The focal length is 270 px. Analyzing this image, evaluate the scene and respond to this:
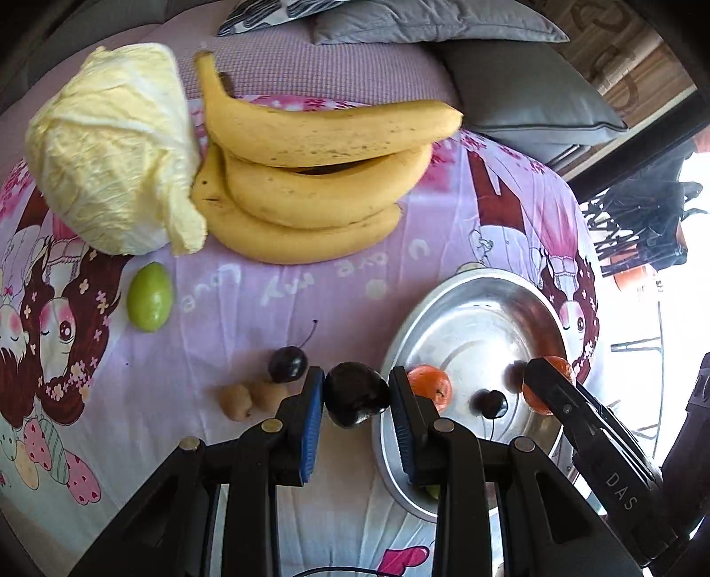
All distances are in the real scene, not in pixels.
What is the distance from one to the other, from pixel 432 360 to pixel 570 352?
212 mm

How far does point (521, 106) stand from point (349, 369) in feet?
1.40

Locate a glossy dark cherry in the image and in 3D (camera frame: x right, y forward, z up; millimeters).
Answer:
[356, 393], at (1, 105, -35)

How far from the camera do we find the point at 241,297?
19.5 cm

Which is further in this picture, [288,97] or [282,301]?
[288,97]

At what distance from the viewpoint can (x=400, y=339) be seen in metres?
0.18

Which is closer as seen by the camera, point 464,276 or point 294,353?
point 294,353

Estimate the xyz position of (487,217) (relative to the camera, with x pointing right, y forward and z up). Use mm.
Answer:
(151, 269, 99)

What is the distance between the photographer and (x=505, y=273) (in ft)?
0.71

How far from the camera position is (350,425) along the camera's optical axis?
10.5cm

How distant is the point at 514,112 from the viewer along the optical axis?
27.0 centimetres

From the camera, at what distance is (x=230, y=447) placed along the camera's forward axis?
0.07 m

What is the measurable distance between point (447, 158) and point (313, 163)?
0.21 meters

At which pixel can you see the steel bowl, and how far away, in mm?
[466,293], 222 mm

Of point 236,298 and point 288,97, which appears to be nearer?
point 236,298

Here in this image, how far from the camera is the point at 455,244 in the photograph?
251 mm

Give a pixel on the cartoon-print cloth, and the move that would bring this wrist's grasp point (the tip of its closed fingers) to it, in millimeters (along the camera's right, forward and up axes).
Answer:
[266, 289], offset (-67, 71, 47)

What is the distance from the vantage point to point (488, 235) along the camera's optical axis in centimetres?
26.4

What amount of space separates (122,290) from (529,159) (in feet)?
1.84

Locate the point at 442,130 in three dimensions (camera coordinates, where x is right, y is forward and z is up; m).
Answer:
(0.062, 0.156, 0.123)
